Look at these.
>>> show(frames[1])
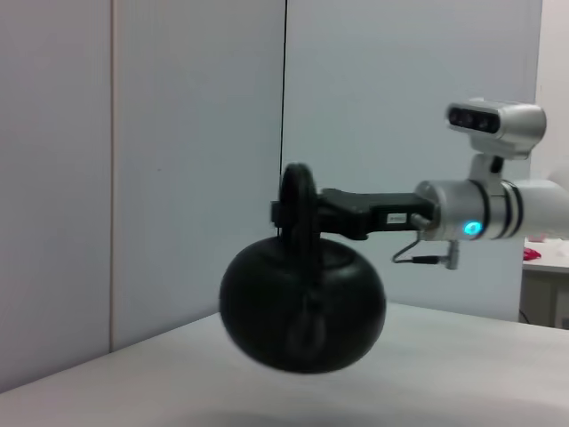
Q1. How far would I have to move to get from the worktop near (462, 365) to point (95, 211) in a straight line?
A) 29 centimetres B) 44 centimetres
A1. B

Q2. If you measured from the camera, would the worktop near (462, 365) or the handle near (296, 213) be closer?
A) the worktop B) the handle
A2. B

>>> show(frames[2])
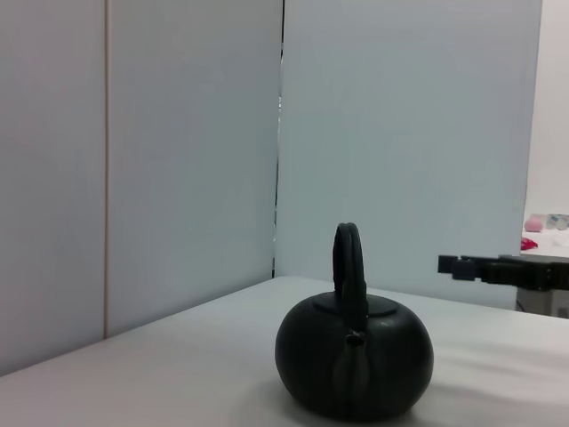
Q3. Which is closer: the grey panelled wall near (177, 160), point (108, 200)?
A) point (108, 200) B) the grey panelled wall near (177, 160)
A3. A

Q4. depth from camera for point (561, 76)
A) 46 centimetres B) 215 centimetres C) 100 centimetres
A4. B

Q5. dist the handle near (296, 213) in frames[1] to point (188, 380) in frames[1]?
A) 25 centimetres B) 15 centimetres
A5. A

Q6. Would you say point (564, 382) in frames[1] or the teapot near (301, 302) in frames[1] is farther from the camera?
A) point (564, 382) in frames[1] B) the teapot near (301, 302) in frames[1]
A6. A

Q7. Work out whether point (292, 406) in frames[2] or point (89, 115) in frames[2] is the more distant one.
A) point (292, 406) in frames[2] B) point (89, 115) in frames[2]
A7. B

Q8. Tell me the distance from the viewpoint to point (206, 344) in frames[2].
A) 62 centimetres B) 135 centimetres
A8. A

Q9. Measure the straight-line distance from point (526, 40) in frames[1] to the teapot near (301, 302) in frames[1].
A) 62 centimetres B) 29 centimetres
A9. A

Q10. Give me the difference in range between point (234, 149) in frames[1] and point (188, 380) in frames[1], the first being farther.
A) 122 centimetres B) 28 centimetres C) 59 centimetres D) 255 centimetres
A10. B

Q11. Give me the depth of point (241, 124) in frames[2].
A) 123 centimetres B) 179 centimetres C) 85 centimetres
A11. C

